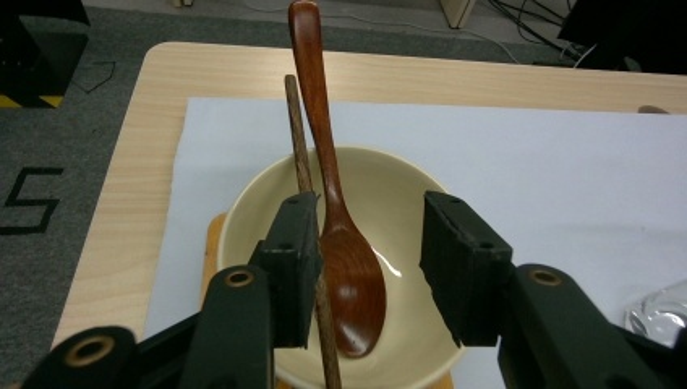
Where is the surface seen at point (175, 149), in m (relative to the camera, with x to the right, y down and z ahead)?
(-0.133, -0.036, 0.280)

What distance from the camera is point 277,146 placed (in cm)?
27.3

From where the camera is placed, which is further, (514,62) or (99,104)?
(514,62)

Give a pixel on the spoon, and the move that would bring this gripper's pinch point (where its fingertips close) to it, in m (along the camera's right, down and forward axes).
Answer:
[328, 177], offset (-0.017, -0.017, 0.067)

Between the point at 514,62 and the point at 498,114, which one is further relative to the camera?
the point at 514,62

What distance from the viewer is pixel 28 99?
3.424ft

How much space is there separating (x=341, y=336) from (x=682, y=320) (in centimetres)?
19.1

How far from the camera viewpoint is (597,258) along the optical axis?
10.15 inches

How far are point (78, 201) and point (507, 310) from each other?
43.41 inches

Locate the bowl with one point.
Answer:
[405, 174]

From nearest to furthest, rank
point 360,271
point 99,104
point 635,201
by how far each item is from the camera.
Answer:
1. point 360,271
2. point 635,201
3. point 99,104

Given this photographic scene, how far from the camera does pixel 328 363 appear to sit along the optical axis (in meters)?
0.119

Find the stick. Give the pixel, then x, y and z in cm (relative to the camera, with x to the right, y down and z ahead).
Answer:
(298, 138), at (-2.2, -2.9, 17.8)

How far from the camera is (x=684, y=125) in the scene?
36.2cm

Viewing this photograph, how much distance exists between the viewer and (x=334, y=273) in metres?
0.175

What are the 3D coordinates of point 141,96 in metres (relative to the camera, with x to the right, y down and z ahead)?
(-0.175, -0.086, 0.305)

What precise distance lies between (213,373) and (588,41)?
177.9 cm

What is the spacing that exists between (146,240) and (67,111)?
111.7 cm

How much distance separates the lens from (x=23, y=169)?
3.063 feet

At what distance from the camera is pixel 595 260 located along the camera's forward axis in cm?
25.7
